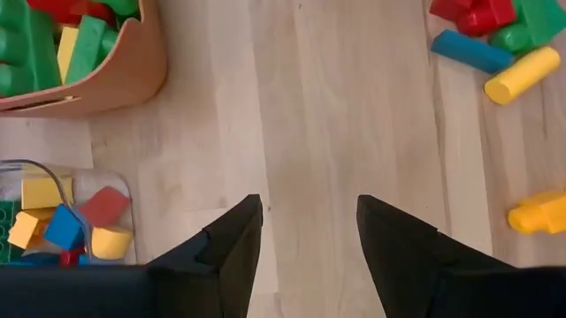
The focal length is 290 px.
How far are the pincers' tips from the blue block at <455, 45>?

I'd put it at 10.9in.

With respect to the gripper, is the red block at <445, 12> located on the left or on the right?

That's right.

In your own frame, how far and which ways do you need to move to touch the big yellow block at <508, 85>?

The big yellow block at <508, 85> is 8.2in right, 1.2in up and 7.5in forward.

